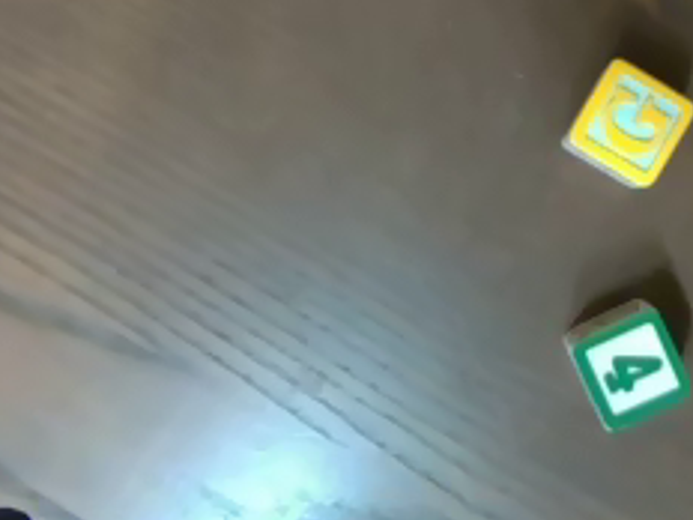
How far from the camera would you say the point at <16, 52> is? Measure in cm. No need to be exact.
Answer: 35 cm
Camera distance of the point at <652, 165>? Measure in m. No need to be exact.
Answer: 0.29 m
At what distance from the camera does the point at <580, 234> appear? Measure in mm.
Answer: 321 mm
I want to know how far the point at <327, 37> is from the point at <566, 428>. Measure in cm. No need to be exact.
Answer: 16 cm
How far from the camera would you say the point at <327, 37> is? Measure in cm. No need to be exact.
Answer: 33 cm
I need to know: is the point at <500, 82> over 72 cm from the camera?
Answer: no
